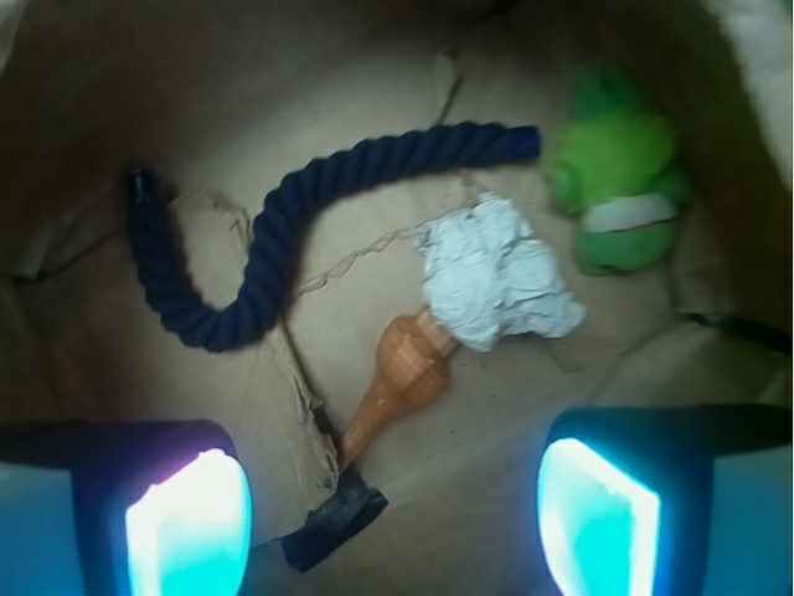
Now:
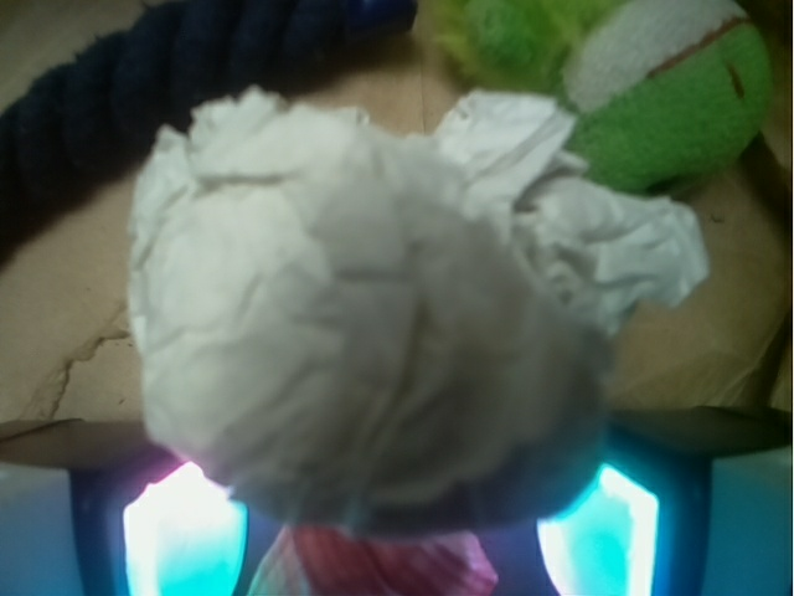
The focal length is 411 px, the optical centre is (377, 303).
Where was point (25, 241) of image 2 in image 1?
[307, 217]
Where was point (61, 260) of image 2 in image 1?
[325, 232]
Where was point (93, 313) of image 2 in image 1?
[338, 261]
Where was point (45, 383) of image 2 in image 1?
[314, 285]
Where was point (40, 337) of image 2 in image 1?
[313, 265]
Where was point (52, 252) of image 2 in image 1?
[321, 227]
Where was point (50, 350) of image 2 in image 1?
[317, 272]
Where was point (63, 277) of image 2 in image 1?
[326, 241]
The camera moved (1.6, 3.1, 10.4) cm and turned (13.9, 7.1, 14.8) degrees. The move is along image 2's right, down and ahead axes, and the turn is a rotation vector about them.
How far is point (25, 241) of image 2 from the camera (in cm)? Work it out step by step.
In image 1: (307, 217)
Lens distortion: too large to triangulate
Estimated depth ≈ 7.9 cm
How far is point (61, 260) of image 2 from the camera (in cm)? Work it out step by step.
In image 1: (325, 232)
Lens distortion: too large to triangulate
Estimated depth ≈ 7.8 cm
